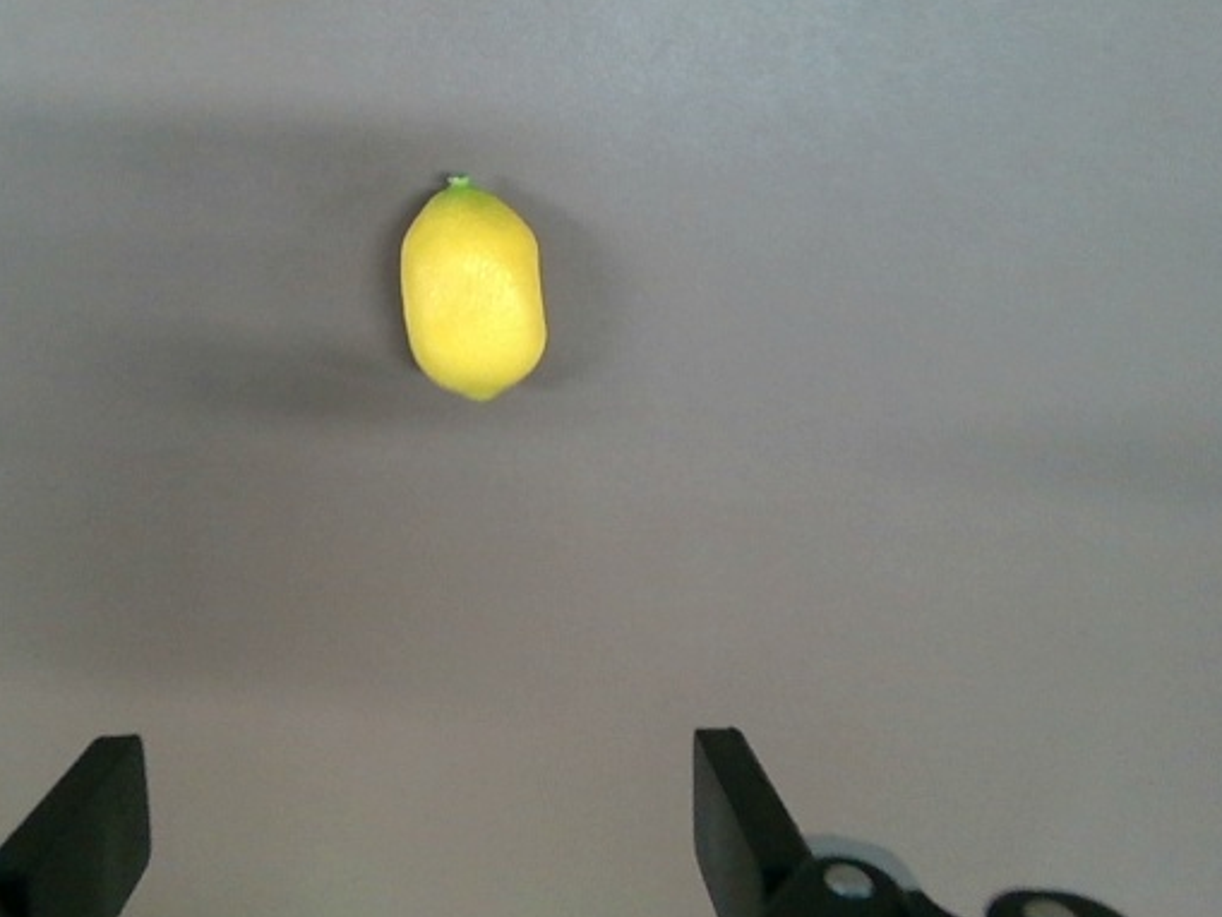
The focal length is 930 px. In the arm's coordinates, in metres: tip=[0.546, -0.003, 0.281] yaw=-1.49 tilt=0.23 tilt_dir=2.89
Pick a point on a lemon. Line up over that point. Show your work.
Lemon: pixel (474, 318)
Where the gripper would land: (493, 369)
Error right in the image ≈ -0.007 m
Error up in the image ≈ 0.022 m
Image right, in the arm's axes = (cos(yaw), sin(yaw)) = (cos(-1.49), sin(-1.49)) = (0.081, -0.997)
Image up, in the arm's axes = (-sin(yaw), cos(yaw)) = (0.997, 0.081)
Move = error right × image right + error up × image up = -0.007 × (0.081, -0.997) + 0.022 × (0.997, 0.081) = (0.021, 0.009) m
Target = tip + move = (0.546, -0.003) + (0.021, 0.009) = (0.567, 0.006) m
Distance to move = √(0.021² + 0.009²) = 0.023 m
Lined up to begin with (within 0.02 m)? 0.023 ≥ 0.02, so no
